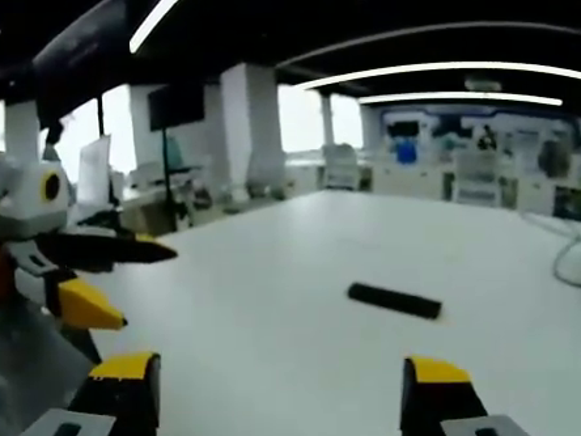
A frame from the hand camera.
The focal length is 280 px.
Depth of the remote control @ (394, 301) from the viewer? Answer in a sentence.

The image puts the remote control @ (394, 301) at a depth of 37.3 cm.

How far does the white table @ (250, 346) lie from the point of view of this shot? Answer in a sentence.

Looking through the camera, the white table @ (250, 346) is about 31.7 cm away.

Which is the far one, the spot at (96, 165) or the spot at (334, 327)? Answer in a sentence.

Looking at the spot at (96, 165) and the spot at (334, 327), the one further back is the spot at (96, 165).

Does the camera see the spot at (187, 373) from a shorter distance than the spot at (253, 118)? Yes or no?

yes

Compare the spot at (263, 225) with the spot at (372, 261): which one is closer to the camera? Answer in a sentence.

In the depth comparison of the spot at (263, 225) and the spot at (372, 261), the closer one is the spot at (372, 261).

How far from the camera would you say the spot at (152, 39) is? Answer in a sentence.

Relative to the camera, the spot at (152, 39) sits at a depth of 281.5 cm.

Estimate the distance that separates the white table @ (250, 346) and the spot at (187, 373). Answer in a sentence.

Taking depth into account, the white table @ (250, 346) and the spot at (187, 373) are 8.7 cm apart.

